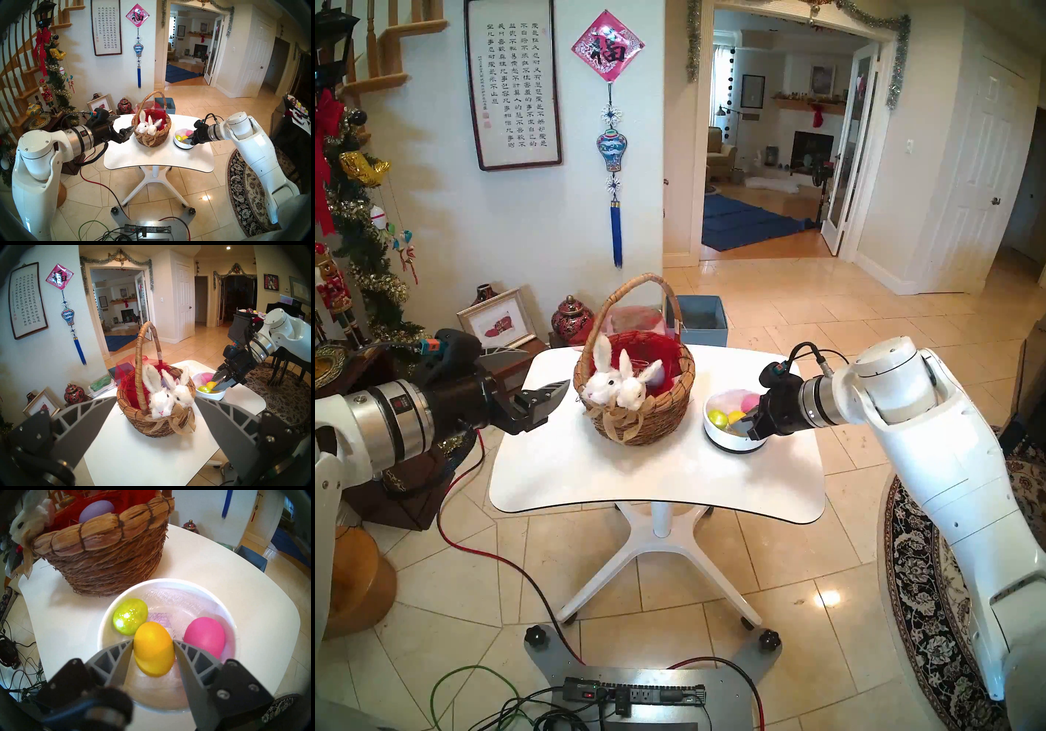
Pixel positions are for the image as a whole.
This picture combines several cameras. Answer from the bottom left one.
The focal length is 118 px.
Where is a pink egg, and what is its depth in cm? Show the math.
Location: (204, 637)
Edges: (188, 625), (225, 643)
Apparent size = √((225 − 188)² + (643 − 625)²) = 41 px
Actual size ≈ 3.9 cm
Distance = focal length × actual size ÷ apparent size = 118 × 3.9 ÷ 41 = 11.2 cm
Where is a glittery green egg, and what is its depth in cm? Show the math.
Location: (130, 619)
Edges: (117, 630), (143, 601)
Apparent size = √((143 − 117)² + (630 − 601)²) = 39 px
Actual size ≈ 4.3 cm
Distance = focal length × actual size ÷ apparent size = 118 × 4.3 ÷ 39 = 13.0 cm
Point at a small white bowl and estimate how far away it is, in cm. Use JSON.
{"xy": [107, 624], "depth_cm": 12.2}
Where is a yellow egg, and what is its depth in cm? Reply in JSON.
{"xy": [154, 647], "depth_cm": 10.5}
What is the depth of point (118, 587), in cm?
18.5
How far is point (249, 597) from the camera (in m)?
0.20
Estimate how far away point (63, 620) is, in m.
0.18
